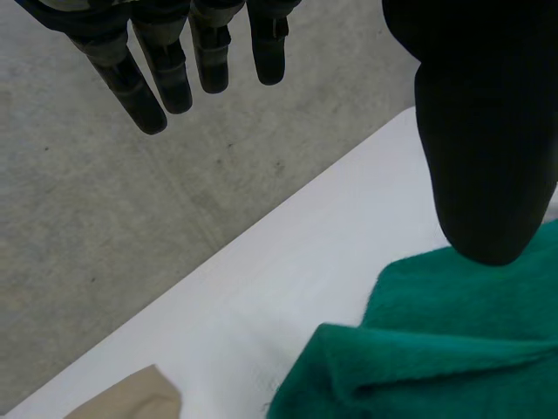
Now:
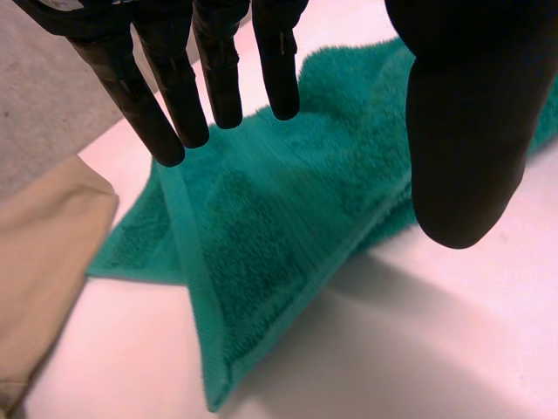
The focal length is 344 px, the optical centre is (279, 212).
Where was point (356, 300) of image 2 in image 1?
out of view
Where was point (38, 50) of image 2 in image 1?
[127, 228]
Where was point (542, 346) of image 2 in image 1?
out of view
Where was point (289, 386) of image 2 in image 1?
out of view
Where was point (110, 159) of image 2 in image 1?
[172, 331]
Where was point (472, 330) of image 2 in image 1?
out of view
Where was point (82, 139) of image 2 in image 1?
[148, 296]
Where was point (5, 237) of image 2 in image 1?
out of view
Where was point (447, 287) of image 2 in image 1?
out of view
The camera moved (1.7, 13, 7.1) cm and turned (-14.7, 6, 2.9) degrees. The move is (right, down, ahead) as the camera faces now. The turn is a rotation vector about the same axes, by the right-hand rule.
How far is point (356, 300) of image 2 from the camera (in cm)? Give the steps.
In image 1: out of view, so can't triangulate
Depth: about 18.5 cm
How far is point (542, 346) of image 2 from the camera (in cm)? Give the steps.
In image 1: out of view, so can't triangulate
Depth: about 14.4 cm
